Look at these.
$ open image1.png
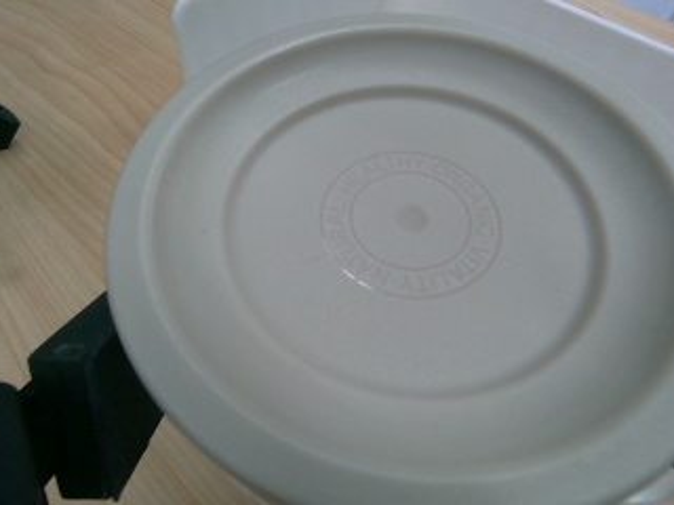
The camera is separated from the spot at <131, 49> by 32.6 centimetres.
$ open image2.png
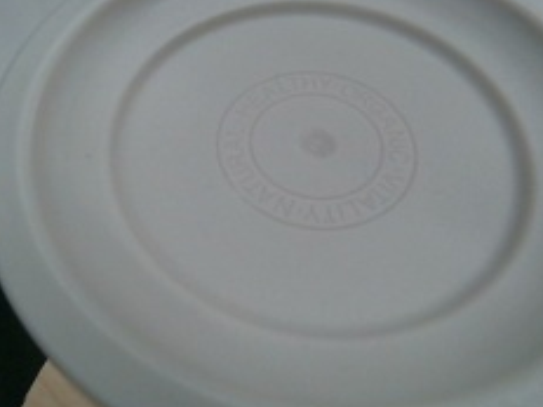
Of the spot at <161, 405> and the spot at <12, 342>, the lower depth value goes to the spot at <161, 405>.
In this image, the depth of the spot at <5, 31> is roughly 17.0 centimetres.
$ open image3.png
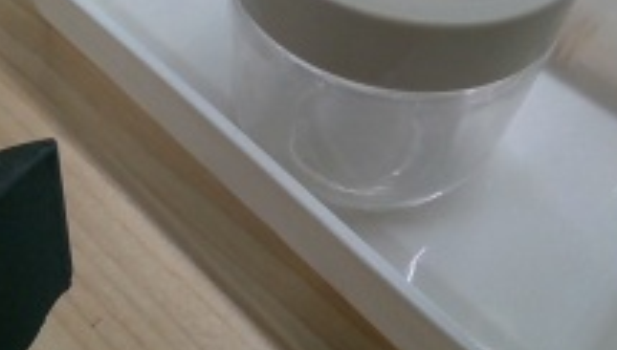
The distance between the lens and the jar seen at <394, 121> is 14.3 centimetres.
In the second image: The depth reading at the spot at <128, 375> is 5.6 centimetres.
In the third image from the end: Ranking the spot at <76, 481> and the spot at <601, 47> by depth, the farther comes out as the spot at <601, 47>.
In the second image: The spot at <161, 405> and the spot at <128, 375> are 0.5 centimetres apart.
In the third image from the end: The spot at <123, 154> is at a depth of 26.4 centimetres.
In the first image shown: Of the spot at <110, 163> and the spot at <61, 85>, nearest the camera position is the spot at <110, 163>.
